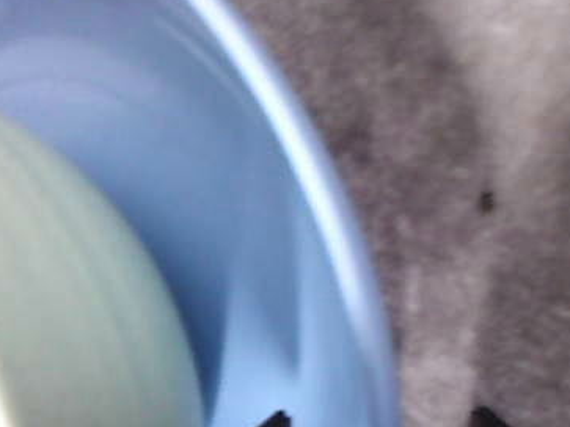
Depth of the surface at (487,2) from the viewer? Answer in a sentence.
The surface at (487,2) has a depth from the camera of 108 mm.

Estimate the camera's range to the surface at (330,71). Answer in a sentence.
The range from the camera to the surface at (330,71) is 127 mm.

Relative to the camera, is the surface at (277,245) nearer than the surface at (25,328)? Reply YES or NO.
NO

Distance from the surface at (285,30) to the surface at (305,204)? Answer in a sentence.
Going straight from the surface at (305,204) to the surface at (285,30) covers 33 mm.

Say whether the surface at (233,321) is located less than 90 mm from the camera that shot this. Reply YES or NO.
NO

